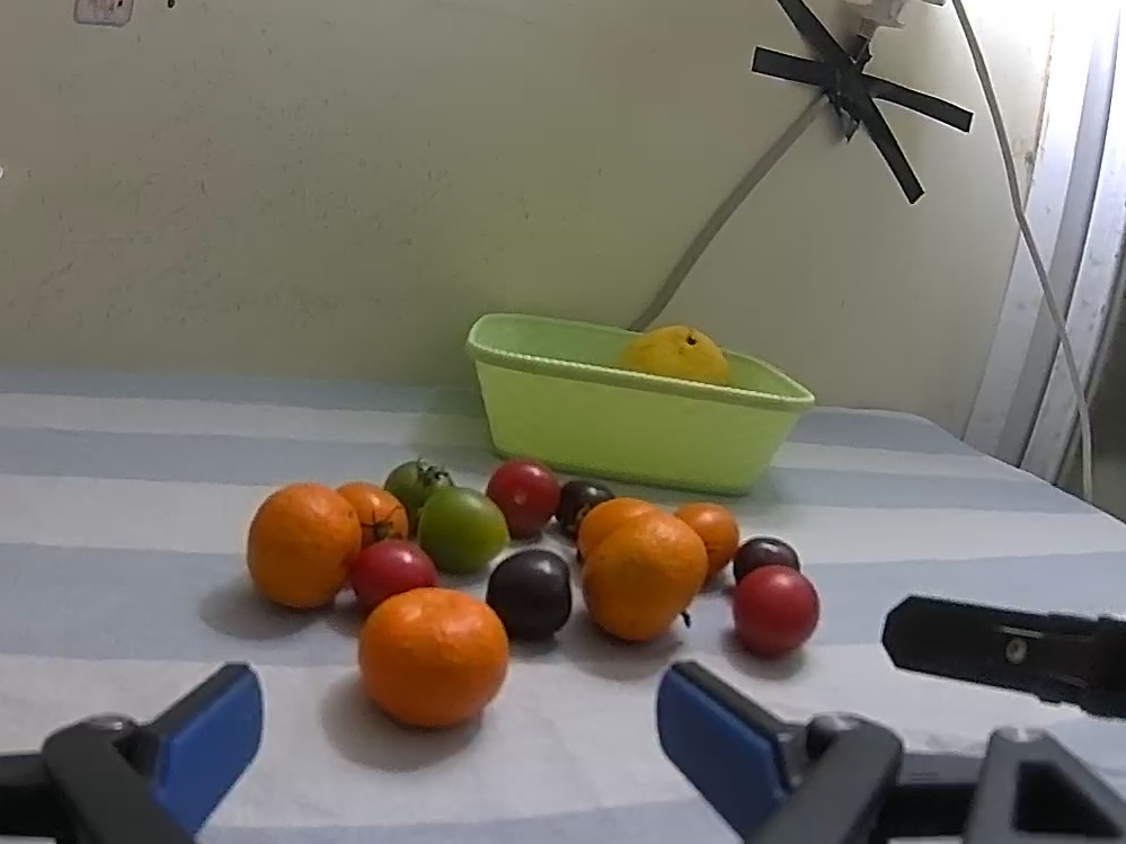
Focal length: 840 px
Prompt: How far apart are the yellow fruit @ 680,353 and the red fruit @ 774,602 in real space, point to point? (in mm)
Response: The yellow fruit @ 680,353 and the red fruit @ 774,602 sit about 239 millimetres from each other.

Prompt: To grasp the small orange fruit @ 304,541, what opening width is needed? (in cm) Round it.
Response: The small orange fruit @ 304,541 has a width of 3 centimetres.

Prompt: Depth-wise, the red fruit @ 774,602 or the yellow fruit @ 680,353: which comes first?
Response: Looking at the red fruit @ 774,602 and the yellow fruit @ 680,353, what sits nearer the lens is the red fruit.

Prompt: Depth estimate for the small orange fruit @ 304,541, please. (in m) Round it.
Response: The small orange fruit @ 304,541 sits 0.24 metres from the camera.

